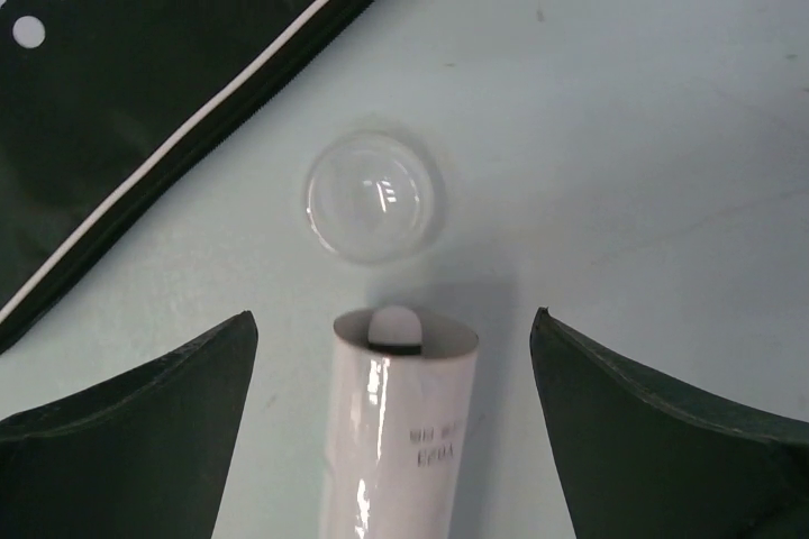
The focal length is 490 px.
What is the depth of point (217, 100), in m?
0.198
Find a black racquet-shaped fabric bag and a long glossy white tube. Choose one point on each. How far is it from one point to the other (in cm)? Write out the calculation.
Black racquet-shaped fabric bag: pixel (83, 94), depth ≈ 19.9 cm
Long glossy white tube: pixel (398, 393), depth ≈ 18.9 cm
Gap in the image plane ≈ 17.8 cm
Depth gap = 19.9 - 18.9 = 1.0 cm
Straight-line distance = √(gap in the image plane² + depth gap²) = √(17.8² + 1.0²) = 17.8 cm
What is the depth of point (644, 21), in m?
0.222
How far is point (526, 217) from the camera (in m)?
0.241
